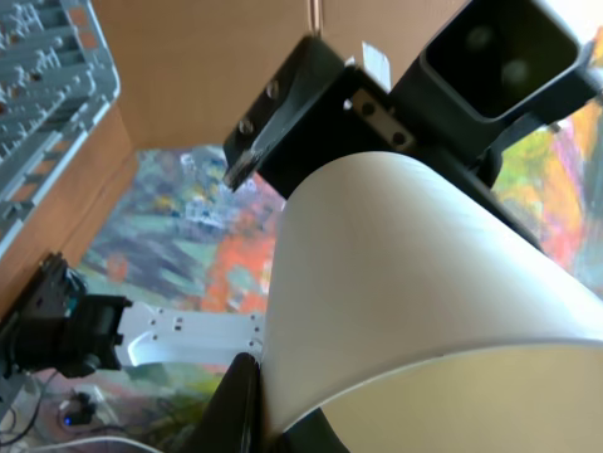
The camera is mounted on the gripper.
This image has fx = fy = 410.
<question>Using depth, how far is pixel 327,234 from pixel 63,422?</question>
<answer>~163.5 centimetres.</answer>
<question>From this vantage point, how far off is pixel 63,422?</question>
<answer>~133.2 centimetres.</answer>
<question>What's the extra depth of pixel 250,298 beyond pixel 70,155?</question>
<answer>~63.5 centimetres.</answer>
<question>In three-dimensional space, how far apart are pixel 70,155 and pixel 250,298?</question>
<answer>~71.5 centimetres.</answer>
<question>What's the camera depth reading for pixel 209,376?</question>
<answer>~131.1 centimetres.</answer>
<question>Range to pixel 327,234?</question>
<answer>~9.7 centimetres.</answer>
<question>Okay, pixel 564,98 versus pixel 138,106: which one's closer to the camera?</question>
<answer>Pixel 564,98.</answer>
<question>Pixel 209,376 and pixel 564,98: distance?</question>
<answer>~133.4 centimetres.</answer>
